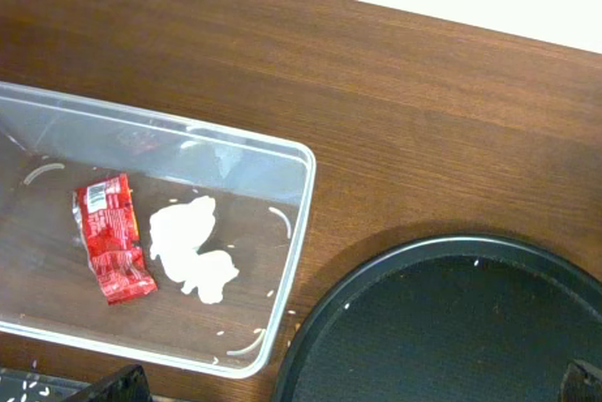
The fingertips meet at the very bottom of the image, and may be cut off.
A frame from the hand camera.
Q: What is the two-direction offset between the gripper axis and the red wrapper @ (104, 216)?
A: left: 23.7 centimetres, then down: 8.3 centimetres
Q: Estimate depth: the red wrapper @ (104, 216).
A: 39.1 centimetres
